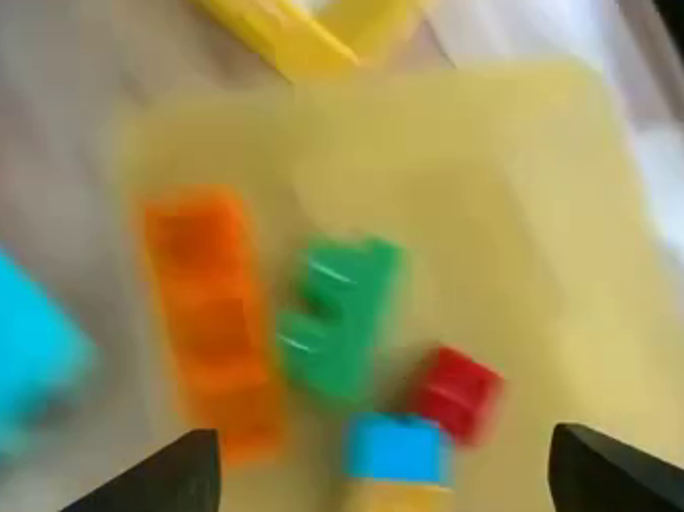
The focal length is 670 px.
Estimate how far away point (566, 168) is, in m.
0.321
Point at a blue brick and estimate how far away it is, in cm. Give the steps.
Location: (397, 443)
Edge pixels: (349, 446), (445, 452)
Apparent span = √((445 − 349)² + (452 − 446)²) = 96 px
Actual span ≈ 3.5 cm
Depth = focal length × actual span ÷ apparent span = 670 × 3.5 ÷ 96 = 24.4 cm
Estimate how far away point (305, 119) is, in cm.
29.3
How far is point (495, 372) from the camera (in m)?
0.294
